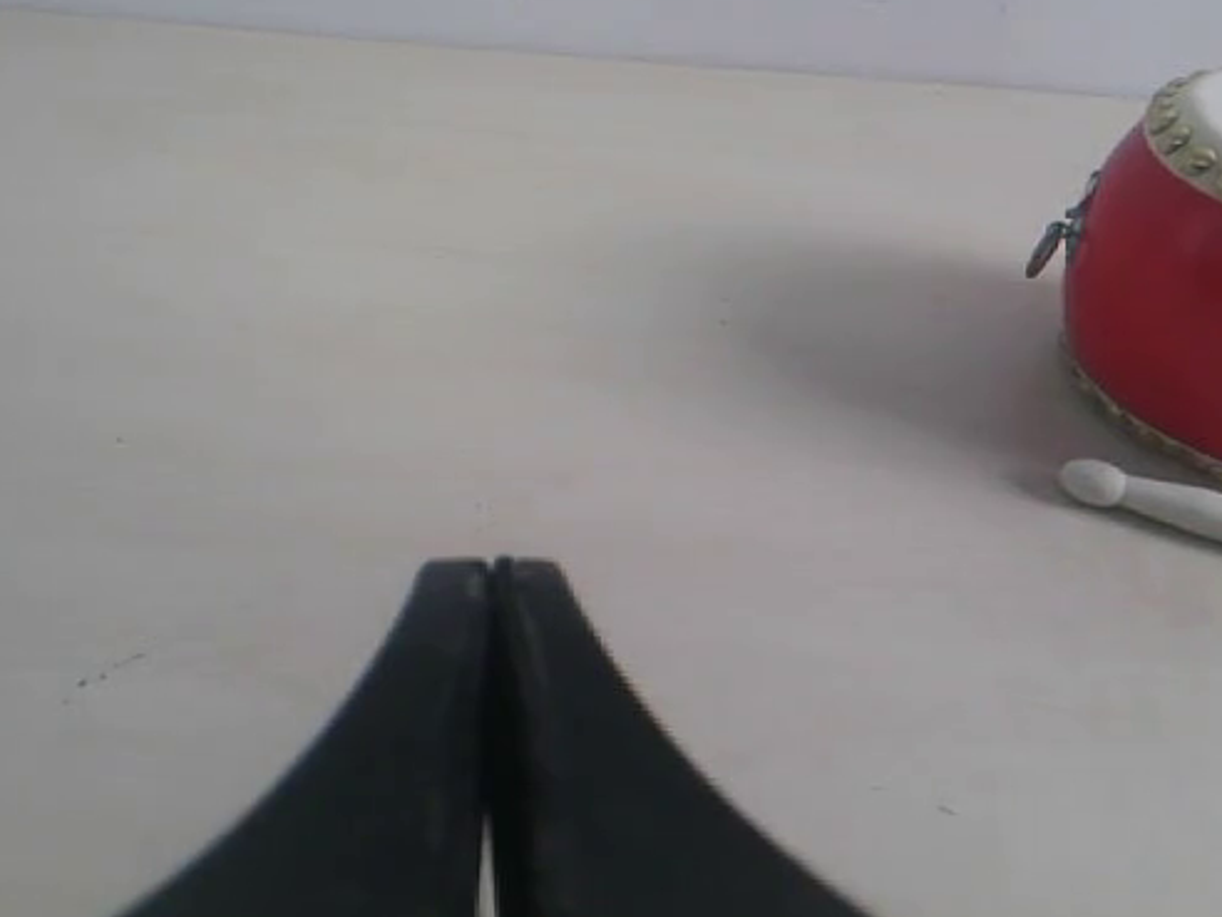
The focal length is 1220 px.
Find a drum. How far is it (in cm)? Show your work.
Pixel: (1190, 291)
Edges: (1158, 90), (1158, 438)
Size in pixels = 438 - 90 = 348 px
True size ~ 11.8 cm
Depth = focal length * true size / size in pixels = 1220 * 11.8 / 348 = 41.4 cm
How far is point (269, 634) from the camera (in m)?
0.34
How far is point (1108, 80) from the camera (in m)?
0.68
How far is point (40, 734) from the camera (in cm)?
31.1
